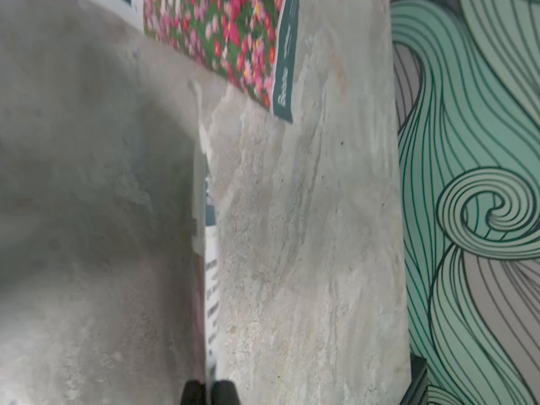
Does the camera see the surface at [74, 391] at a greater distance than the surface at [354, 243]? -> No
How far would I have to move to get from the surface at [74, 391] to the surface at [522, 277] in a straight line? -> 53.2 centimetres
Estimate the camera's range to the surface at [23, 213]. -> 10.6 centimetres
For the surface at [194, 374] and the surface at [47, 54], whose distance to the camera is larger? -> The surface at [194, 374]
